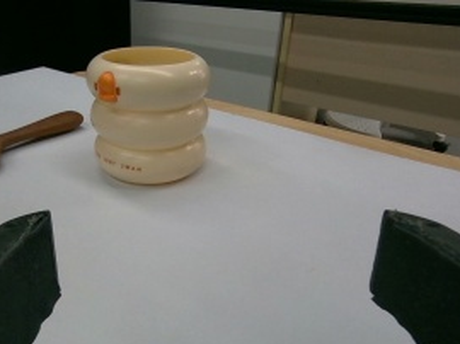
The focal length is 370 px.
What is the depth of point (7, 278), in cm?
7.1
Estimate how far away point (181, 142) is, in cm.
30.8
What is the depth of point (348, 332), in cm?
19.6
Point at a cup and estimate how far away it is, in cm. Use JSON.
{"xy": [149, 80], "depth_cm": 27.3}
